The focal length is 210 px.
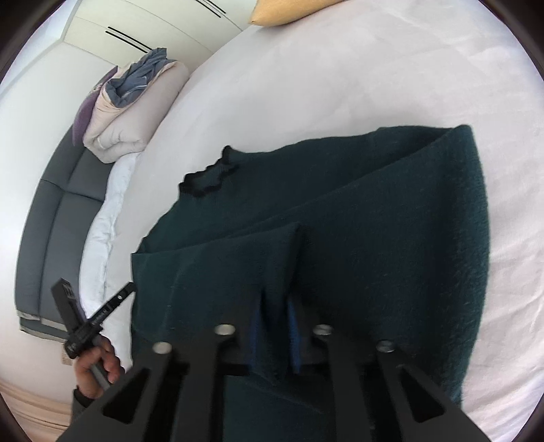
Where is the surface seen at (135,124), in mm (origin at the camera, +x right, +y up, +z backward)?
(-628, 497, -703)

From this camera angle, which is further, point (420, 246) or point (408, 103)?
point (408, 103)

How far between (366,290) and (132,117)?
41.86 inches

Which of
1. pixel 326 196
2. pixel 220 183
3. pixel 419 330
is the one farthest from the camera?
pixel 220 183

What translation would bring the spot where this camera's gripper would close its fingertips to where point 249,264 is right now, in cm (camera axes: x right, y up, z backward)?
(-1.7, 1.6, -0.8)

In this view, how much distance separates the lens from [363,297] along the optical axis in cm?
9.3

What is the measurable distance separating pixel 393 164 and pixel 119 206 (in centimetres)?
101.9

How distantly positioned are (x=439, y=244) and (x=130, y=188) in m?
0.932

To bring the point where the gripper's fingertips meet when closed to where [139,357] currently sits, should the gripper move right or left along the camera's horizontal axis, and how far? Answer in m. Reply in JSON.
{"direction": "left", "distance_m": 0.051}

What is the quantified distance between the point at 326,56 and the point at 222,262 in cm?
26.2

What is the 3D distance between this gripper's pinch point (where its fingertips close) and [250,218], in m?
0.064

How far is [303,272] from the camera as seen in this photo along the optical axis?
116 mm

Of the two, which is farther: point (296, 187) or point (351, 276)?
point (296, 187)

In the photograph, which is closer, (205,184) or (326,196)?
(326,196)

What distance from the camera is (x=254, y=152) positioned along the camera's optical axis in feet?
0.680

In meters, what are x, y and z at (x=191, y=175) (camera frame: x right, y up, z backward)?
(-0.103, 0.073, -0.246)

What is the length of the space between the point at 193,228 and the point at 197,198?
3.7 cm

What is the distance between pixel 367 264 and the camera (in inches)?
3.79

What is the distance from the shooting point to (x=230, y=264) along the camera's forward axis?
0.487 ft

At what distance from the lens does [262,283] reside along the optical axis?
12.4 centimetres

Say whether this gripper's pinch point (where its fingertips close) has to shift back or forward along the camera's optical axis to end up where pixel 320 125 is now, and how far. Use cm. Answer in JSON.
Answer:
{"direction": "forward", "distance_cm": 2.9}

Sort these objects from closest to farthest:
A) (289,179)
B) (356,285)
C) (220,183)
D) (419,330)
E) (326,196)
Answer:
1. (419,330)
2. (356,285)
3. (326,196)
4. (289,179)
5. (220,183)

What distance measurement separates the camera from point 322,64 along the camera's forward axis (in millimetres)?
183

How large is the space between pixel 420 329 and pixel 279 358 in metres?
0.075

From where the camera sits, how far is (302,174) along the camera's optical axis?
0.148m

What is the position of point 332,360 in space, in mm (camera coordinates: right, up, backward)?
(20, -43, -59)

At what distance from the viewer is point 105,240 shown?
0.690 metres
